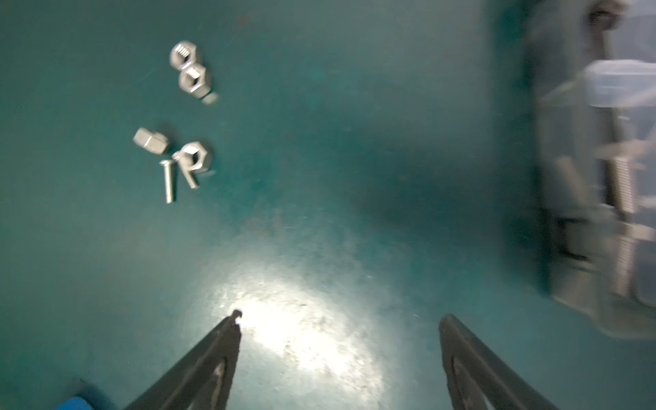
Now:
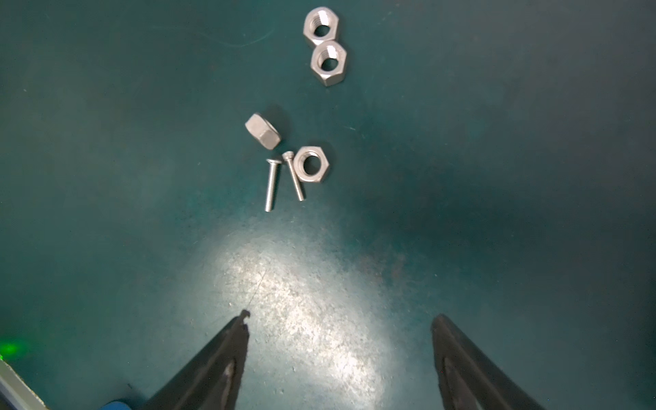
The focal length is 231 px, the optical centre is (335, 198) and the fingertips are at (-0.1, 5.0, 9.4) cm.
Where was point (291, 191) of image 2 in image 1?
[185, 182]
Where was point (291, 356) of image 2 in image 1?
[209, 315]
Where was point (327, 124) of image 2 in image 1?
[204, 124]
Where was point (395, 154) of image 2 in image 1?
[259, 134]
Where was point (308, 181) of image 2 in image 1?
[193, 170]
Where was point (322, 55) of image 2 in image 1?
[188, 75]
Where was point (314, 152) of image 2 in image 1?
[193, 146]
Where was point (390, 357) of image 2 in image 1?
[285, 293]
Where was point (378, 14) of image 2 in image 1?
[227, 37]
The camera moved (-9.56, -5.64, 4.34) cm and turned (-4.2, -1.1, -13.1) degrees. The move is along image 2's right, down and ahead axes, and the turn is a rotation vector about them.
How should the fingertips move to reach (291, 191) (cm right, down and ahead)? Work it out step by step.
Same point in image 1: (185, 182)
Lens distortion: small
With the camera's turn undone = (185, 182) rotated by (4.2, 1.1, 13.1) degrees = (199, 132)
Shift in x = 199 - 291 = -92 px
Pixels from centre = 199 - 335 = -136 px
Depth = (focal length * move right - pixels from centre * move ahead) / shift = (231 * (-9.56) - (-136) * 4.34) / (-92) = (-2208.36 - (-590.24)) / (-92) = -1618.12 / (-92) = 17.6 cm
Right of the camera = (x - centre x) * depth / focal length = (291 - 335) * 17.6 / 231 = -3.4 cm
Down from the camera = (y - centre y) * depth / focal length = (191 - 198) * 17.6 / 231 = -0.5 cm
Offset = (right, down, depth) - fingertips = (-3.4, -0.5, 17.6) - (-0.1, 5.0, 9.4) = (-3.3, -5.5, 8.2) cm
Between the fingers? no
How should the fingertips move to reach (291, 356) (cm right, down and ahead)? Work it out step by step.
Same point in image 1: (209, 315)
Lens distortion: small
With the camera's turn undone = (209, 315) rotated by (4.2, 1.1, 13.1) degrees = (198, 264)
Shift in x = 198 - 291 = -93 px
Pixels from centre = 198 - 335 = -137 px
Depth = (focal length * move right - pixels from centre * move ahead) / shift = (231 * (-9.56) - (-137) * 4.34) / (-93) = (-2208.36 - (-594.58)) / (-93) = -1613.78 / (-93) = 17.4 cm
Right of the camera ~ -3.3 cm
Down from the camera ~ 11.2 cm
Offset = (right, down, depth) - fingertips = (-3.3, 11.2, 17.4) - (-0.1, 5.0, 9.4) = (-3.2, 6.2, 8.0) cm
Between the fingers? no
